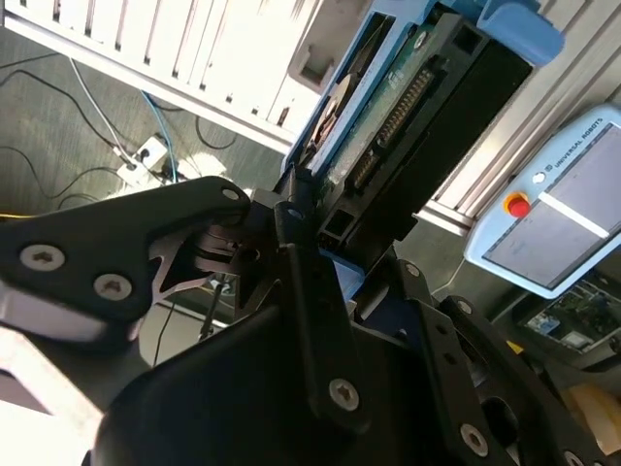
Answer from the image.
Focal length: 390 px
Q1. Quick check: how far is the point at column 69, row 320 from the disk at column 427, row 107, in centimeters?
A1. 9.4

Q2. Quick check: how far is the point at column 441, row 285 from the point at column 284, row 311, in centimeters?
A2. 189.6

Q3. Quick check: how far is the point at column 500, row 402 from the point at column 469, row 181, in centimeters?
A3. 56.7

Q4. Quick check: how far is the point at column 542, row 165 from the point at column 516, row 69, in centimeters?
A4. 54.4

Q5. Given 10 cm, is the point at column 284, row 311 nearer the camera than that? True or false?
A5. True

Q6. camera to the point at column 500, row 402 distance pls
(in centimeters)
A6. 9.7

